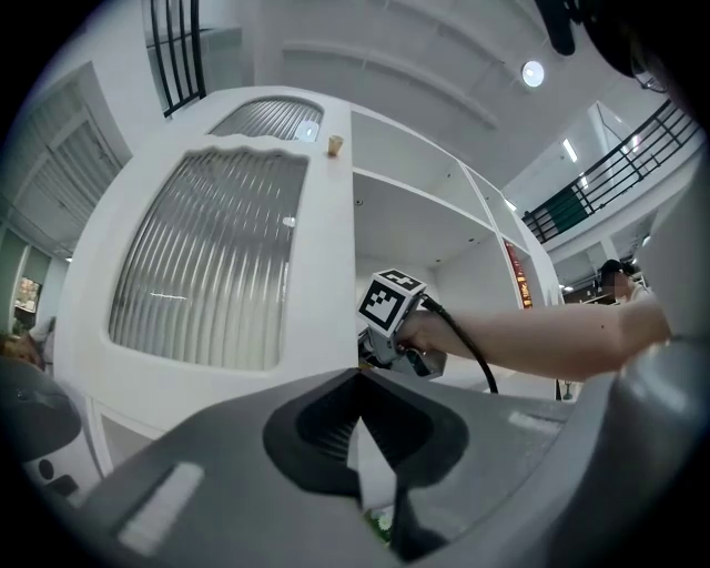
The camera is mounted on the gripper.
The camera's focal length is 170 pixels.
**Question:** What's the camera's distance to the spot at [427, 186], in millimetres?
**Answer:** 555 mm

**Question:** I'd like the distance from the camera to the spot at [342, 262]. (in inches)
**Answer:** 5.8 in

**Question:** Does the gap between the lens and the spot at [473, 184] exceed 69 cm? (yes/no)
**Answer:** no

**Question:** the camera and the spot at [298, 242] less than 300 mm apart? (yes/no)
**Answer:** yes

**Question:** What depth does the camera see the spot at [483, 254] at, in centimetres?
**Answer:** 37.7 cm

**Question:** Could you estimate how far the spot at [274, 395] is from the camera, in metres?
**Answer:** 0.067 m

